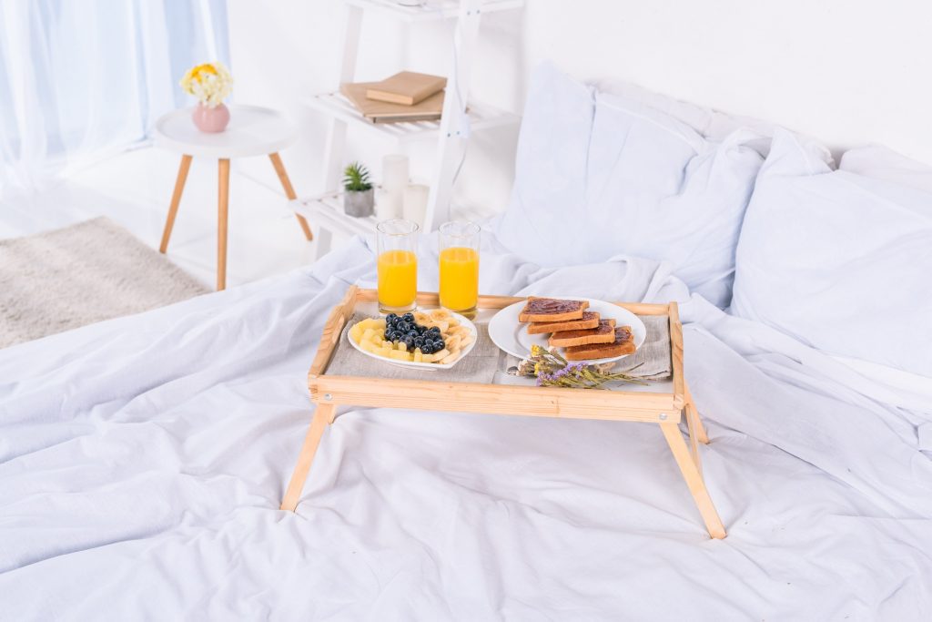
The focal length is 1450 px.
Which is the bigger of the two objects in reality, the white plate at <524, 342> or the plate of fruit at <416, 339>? the white plate
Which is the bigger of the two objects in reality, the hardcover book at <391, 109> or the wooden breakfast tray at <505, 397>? the wooden breakfast tray
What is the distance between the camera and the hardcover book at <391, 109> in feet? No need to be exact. approx. 10 feet
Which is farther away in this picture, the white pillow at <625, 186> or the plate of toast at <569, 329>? the white pillow
